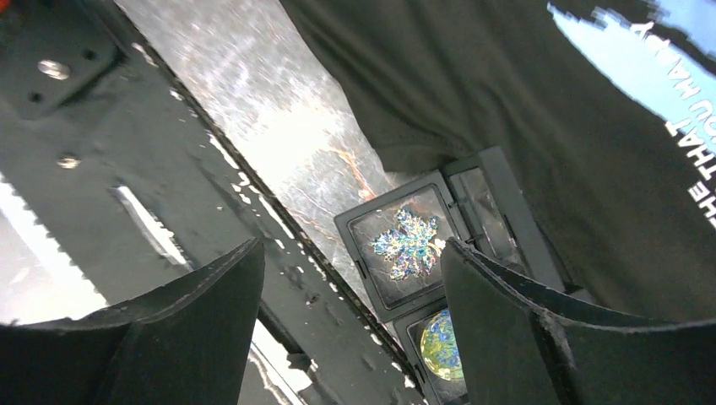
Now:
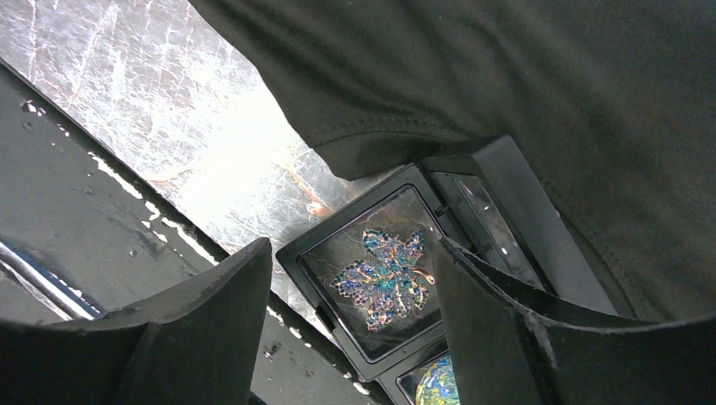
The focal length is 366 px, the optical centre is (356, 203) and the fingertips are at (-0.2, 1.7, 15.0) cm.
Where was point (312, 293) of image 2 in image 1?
[354, 251]
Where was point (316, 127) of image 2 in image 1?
[381, 135]
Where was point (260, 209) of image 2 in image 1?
[324, 189]
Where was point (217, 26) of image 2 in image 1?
[323, 62]
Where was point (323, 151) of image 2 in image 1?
[383, 151]
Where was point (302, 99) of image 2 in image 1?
[374, 116]
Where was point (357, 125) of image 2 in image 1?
[408, 138]
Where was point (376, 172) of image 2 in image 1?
[413, 172]
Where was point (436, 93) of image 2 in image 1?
[461, 126]
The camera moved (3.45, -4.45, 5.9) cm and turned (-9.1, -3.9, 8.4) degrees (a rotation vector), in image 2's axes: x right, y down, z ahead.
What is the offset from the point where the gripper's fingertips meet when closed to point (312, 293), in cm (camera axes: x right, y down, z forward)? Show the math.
Match in image 1: (354, 251)
Lens distortion: small
Without the rotation = (354, 251) rotated by (9.1, 3.9, -8.4) degrees = (382, 191)
Shift in y = 191 − 293 = -102 px
Pixels from centre = 191 − 203 = -12 px
Depth = (focal length × move down − pixels from centre × move ahead) / shift = (366 × (-4.45) − (-12) × 5.9) / (-102) = (-1628.7 − (-70.8)) / (-102) = -1557.9 / (-102) = 15.3 cm
Right of the camera = (x − centre x) × depth / focal length = (312 − 356) × 15.3 / 366 = -1.8 cm
Down from the camera = (y − centre y) × depth / focal length = (293 − 203) × 15.3 / 366 = 3.8 cm
From the fingertips = (right, down, depth) − fingertips = (-1.8, 3.8, 15.3) − (-0.2, 1.7, 15.0) = (-1.6, 2.1, 0.3) cm
Between the fingers? maybe
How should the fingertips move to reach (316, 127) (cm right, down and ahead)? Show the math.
Match in image 1: (381, 135)
Lens distortion: small
Without the rotation = (381, 135) rotated by (9.1, 3.9, -8.4) degrees = (393, 67)
Shift in x = 393 − 316 = 77 px
Pixels from centre = 393 − 356 = 37 px
Depth = (focal length × move right − pixels from centre × move ahead) / shift = (366 × 3.45 − 37 × 5.9) / 77 = (1262.7 − 218.3) / 77 = 1044.4 / 77 = 13.6 cm
Right of the camera = (x − centre x) × depth / focal length = (316 − 356) × 13.6 / 366 = -1.5 cm
Down from the camera = (y − centre y) × depth / focal length = (127 − 203) × 13.6 / 366 = -2.8 cm
From the fingertips = (right, down, depth) − fingertips = (-1.5, -2.8, 13.6) − (-0.2, 1.7, 15.0) = (-1.3, -4.5, -1.4) cm
Between the fingers? no
